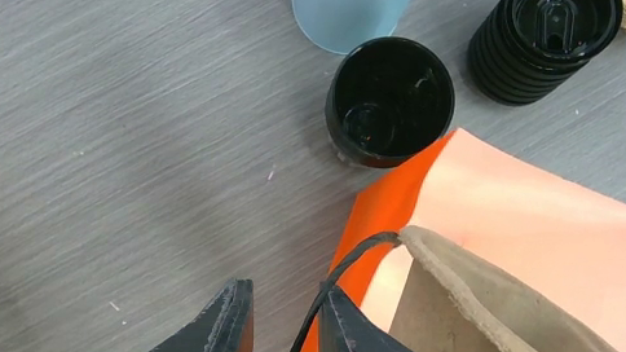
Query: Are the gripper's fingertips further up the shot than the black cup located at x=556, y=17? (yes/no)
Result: no
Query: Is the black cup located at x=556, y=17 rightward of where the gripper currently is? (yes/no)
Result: yes
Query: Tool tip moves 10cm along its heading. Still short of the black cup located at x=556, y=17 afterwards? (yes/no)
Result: yes
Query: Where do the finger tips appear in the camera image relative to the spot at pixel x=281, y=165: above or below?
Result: below
